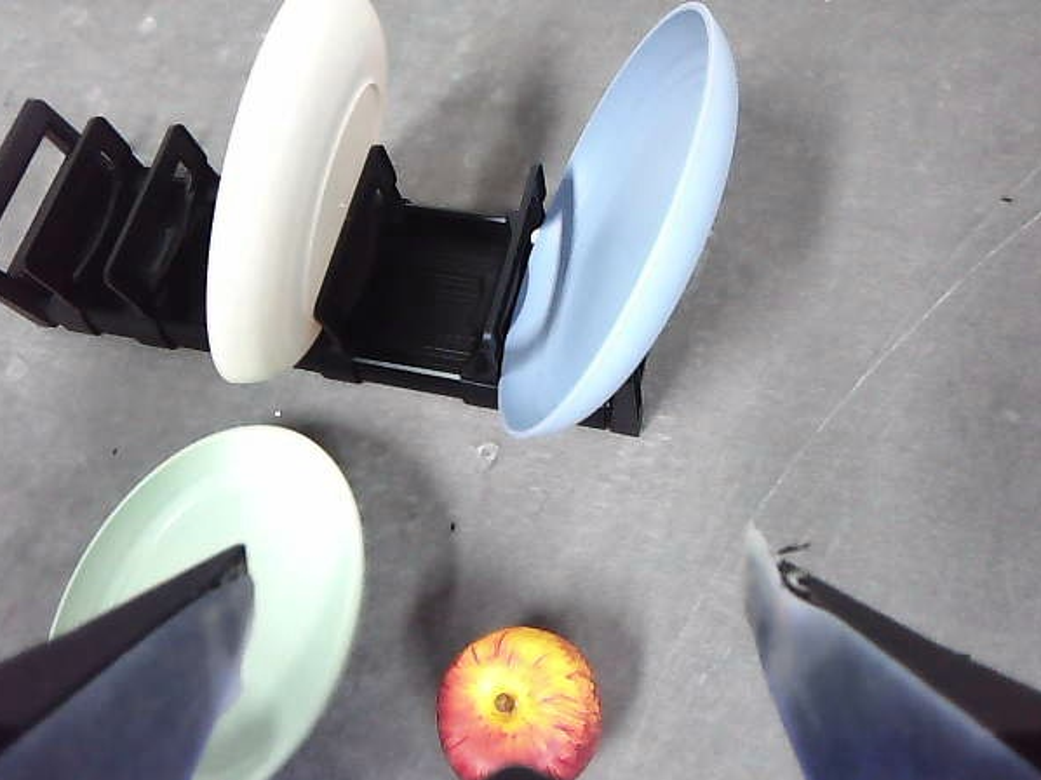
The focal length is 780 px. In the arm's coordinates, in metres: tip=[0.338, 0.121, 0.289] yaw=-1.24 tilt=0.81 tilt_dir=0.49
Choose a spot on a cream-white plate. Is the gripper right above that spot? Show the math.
Cream-white plate: pixel (291, 183)
Going straight down, the gripper lands at: (583, 688)
Error right in the image ≈ -0.098 m
Error up in the image ≈ 0.173 m
Image right, in the arm's axes = (cos(yaw), sin(yaw)) = (cos(-1.24), sin(-1.24)) = (0.325, -0.946)
Image up, in the arm's axes = (-sin(yaw), cos(yaw)) = (0.946, 0.325)
Move = error right · image right + error up · image up = -0.098 · (0.325, -0.946) + 0.173 · (0.946, 0.325) = (0.132, 0.149) m
Target = tip + move = (0.338, 0.121) + (0.132, 0.149) = (0.470, 0.270) m
Distance to move = √(0.132² + 0.149²) = 0.199 m
Lined up (within 0.02 m)? 0.199 ≥ 0.02, so no
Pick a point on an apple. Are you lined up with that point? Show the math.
Apple: pixel (519, 706)
Going straight down, the gripper lands at: (583, 688)
Error right in the image ≈ -0.027 m
Error up in the image ≈ -0.007 m
Image right, in the arm's axes = (cos(yaw), sin(yaw)) = (cos(-1.24), sin(-1.24)) = (0.325, -0.946)
Image up, in the arm's axes = (-sin(yaw), cos(yaw)) = (0.946, 0.325)
Move = error right · image right + error up · image up = -0.027 · (0.325, -0.946) + (-0.007) · (0.946, 0.325) = (-0.015, 0.023) m
Target = tip + move = (0.338, 0.121) + (-0.015, 0.023) = (0.323, 0.144) m
Distance to move = √((-0.015)² + 0.023²) = 0.027 m
Lined up (within 0.02 m)? 0.027 ≥ 0.02, so no
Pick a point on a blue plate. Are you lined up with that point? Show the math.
Blue plate: pixel (622, 225)
Going straight down, the gripper lands at: (583, 688)
Error right in the image ≈ 0.027 m
Error up in the image ≈ 0.208 m
Image right, in the arm's axes = (cos(yaw), sin(yaw)) = (cos(-1.24), sin(-1.24)) = (0.325, -0.946)
Image up, in the arm's axes = (-sin(yaw), cos(yaw)) = (0.946, 0.325)
Move = error right · image right + error up · image up = 0.027 · (0.325, -0.946) + 0.208 · (0.946, 0.325) = (0.206, 0.042) m
Target = tip + move = (0.338, 0.121) + (0.206, 0.042) = (0.544, 0.163) m
Distance to move = √(0.206² + 0.042²) = 0.210 m
Lined up (within 0.02 m)? 0.210 ≥ 0.02, so no
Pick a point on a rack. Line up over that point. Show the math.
Rack: pixel (430, 303)
Going straight down, the gripper lands at: (583, 688)
Error right in the image ≈ -0.085 m
Error up in the image ≈ 0.220 m
Image right, in the arm's axes = (cos(yaw), sin(yaw)) = (cos(-1.24), sin(-1.24)) = (0.325, -0.946)
Image up, in the arm's axes = (-sin(yaw), cos(yaw)) = (0.946, 0.325)
Move = error right · image right + error up · image up = -0.085 · (0.325, -0.946) + 0.220 · (0.946, 0.325) = (0.180, 0.152) m
Target = tip + move = (0.338, 0.121) + (0.180, 0.152) = (0.518, 0.273) m
Distance to move = √(0.180² + 0.152²) = 0.236 m
Lined up before the move (within 0.02 m)? 0.236 ≥ 0.02, so no
